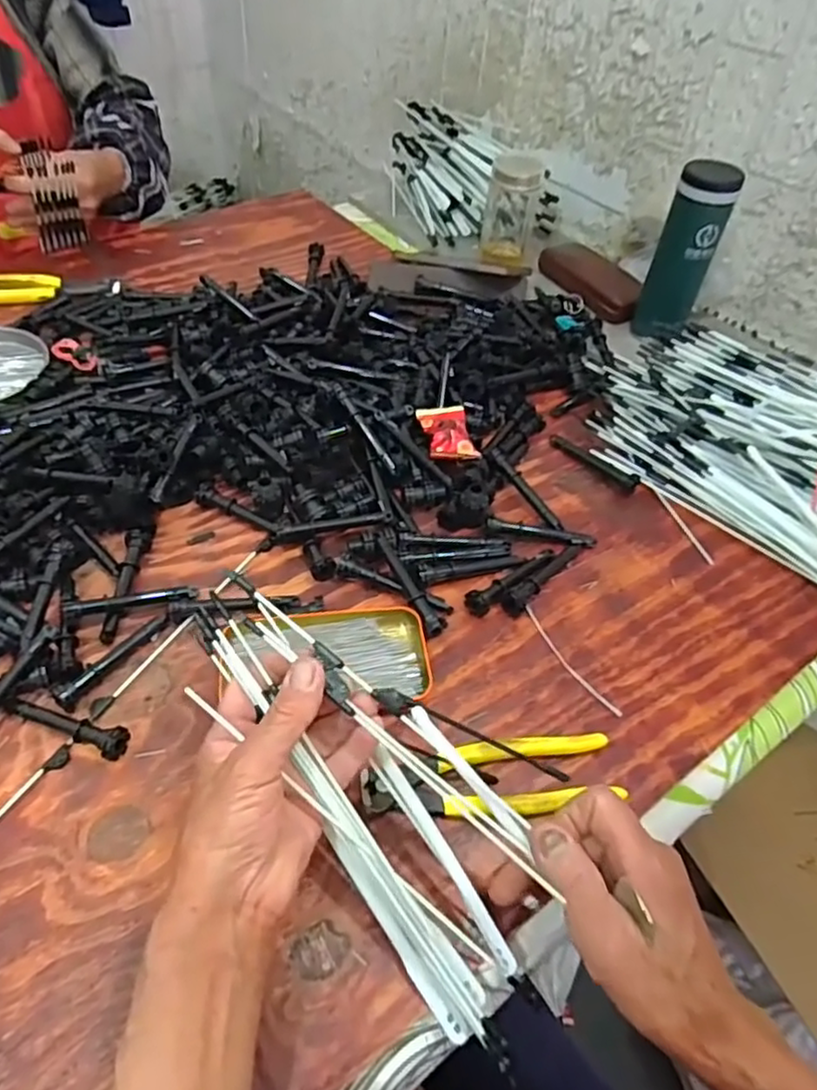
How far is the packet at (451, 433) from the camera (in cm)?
61.2
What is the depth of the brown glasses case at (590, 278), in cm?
84.7
